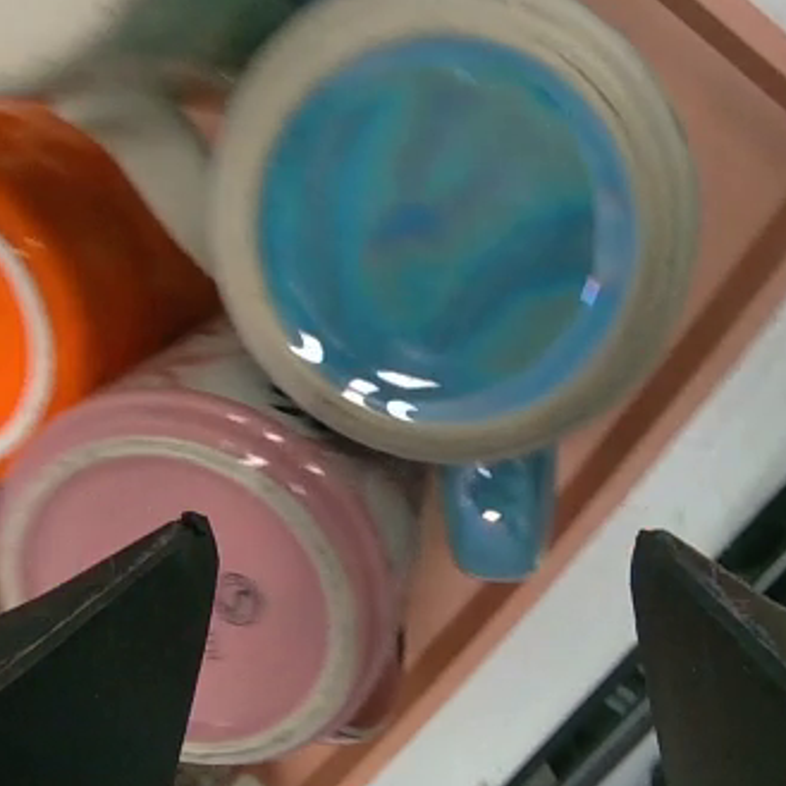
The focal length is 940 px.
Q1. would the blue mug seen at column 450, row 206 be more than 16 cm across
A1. Nope

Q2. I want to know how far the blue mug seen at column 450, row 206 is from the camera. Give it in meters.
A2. Roughly 0.160 m from the viewpoint.

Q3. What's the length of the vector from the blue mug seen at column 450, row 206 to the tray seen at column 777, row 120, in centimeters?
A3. That's roughly 13.0 cm.

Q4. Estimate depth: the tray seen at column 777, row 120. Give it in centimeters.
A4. Around 24.7 cm.

